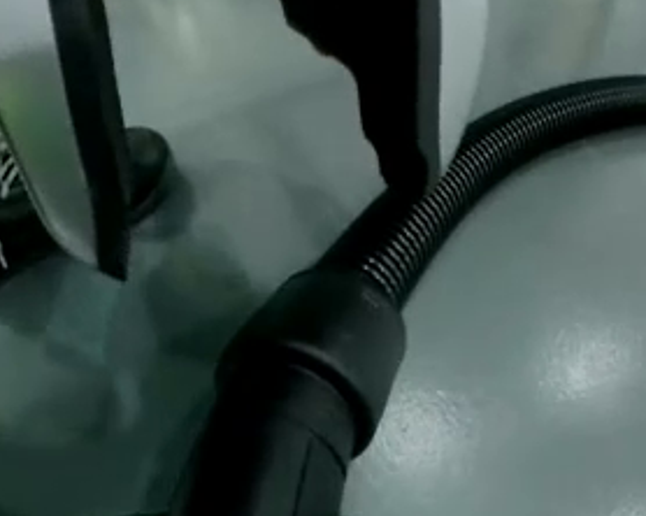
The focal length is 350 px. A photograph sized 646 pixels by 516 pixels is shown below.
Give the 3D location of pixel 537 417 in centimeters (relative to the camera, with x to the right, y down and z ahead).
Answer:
(11.9, 7.7, 16.9)

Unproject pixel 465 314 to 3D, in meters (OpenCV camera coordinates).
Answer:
(0.084, 0.030, 0.204)

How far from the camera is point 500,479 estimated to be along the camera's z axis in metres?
0.15

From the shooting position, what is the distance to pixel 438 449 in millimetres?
160

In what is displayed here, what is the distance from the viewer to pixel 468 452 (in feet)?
0.52

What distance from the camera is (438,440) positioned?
6.40 inches

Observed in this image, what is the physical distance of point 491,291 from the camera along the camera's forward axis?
0.21 metres

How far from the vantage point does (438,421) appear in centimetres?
16.8

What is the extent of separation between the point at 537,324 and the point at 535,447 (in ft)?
0.23

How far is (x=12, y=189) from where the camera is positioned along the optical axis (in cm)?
21.6

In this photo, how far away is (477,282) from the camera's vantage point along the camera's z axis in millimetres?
217

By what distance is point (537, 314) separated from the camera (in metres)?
0.20

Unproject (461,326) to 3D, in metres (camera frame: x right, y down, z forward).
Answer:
(0.080, 0.036, 0.199)
